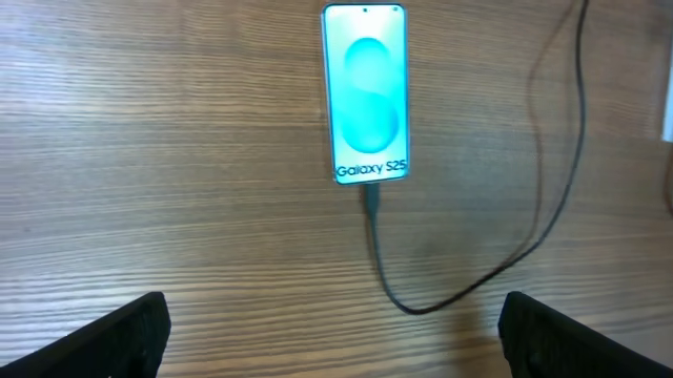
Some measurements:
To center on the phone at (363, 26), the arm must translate right.
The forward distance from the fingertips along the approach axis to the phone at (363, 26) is 23.3 cm.
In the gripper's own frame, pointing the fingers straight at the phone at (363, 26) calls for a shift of 2.1 cm to the right and 7.0 cm up.
